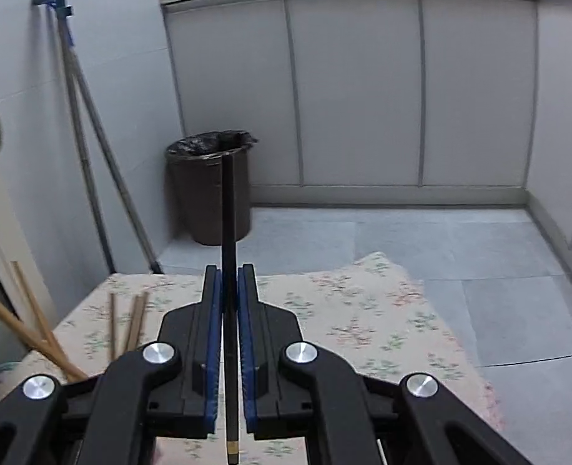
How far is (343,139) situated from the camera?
47.55 inches

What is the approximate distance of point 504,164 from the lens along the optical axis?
1153mm

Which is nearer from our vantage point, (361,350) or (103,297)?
(361,350)

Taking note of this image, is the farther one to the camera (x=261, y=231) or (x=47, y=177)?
(x=261, y=231)

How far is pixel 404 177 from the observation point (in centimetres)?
124.2

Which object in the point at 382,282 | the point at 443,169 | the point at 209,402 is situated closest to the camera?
the point at 209,402

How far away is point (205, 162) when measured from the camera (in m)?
1.033

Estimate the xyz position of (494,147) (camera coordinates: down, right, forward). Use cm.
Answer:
(-25.5, 70.8, 112.9)

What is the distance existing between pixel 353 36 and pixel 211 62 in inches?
18.17

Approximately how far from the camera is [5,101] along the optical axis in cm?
52.3

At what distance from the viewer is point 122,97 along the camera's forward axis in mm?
900

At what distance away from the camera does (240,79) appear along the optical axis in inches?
45.21

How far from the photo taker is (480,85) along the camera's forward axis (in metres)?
1.032

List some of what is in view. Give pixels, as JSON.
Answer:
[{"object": "black chopstick", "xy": [228, 208]}]

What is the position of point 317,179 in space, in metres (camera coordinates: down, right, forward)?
(-0.179, 0.108, 1.295)

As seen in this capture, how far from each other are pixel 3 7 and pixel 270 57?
79.6 centimetres

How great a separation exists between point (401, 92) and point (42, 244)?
3.457 ft

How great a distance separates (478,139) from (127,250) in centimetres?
112.8
